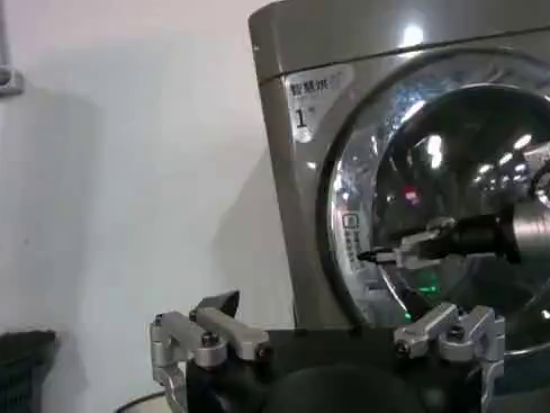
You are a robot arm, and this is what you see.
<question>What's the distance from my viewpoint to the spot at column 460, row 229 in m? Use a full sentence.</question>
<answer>The depth at the spot at column 460, row 229 is 0.44 m.</answer>
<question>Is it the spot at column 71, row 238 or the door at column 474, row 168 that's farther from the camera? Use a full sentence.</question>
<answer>Measured from the camera, the farther of the spot at column 71, row 238 and the door at column 474, row 168 is the spot at column 71, row 238.</answer>
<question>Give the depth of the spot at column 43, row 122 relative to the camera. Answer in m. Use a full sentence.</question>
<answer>Seen from the camera, the spot at column 43, row 122 lies at a depth of 1.57 m.</answer>
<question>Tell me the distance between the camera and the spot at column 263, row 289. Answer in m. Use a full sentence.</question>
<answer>The camera sees the spot at column 263, row 289 at a depth of 1.40 m.</answer>
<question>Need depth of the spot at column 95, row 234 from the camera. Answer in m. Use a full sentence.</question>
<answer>Seen from the camera, the spot at column 95, row 234 lies at a depth of 1.49 m.</answer>
